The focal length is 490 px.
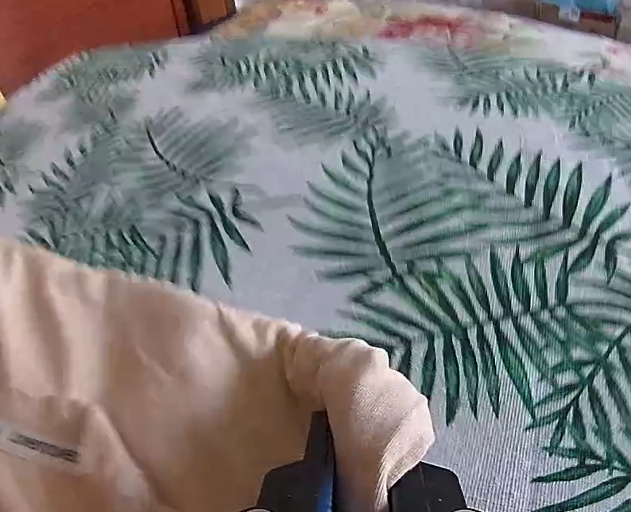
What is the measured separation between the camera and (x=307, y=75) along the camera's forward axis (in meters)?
0.289

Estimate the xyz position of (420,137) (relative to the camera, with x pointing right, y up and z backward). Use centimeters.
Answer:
(4.9, 5.7, -22.7)

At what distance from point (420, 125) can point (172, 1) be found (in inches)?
51.98

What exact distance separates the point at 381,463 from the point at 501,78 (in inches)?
10.04

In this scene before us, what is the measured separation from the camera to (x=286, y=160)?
0.737ft

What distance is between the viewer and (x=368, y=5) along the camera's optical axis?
1.266m

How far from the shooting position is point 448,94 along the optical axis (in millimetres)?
258

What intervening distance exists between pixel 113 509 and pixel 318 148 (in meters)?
0.174

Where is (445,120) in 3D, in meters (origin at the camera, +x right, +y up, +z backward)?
(0.064, 0.070, -0.237)

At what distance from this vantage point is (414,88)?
0.264 meters

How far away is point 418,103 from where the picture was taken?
0.252 meters

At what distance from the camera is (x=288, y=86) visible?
281 mm

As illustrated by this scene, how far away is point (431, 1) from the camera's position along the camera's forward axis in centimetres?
178.8

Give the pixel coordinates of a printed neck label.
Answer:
(40, 444)
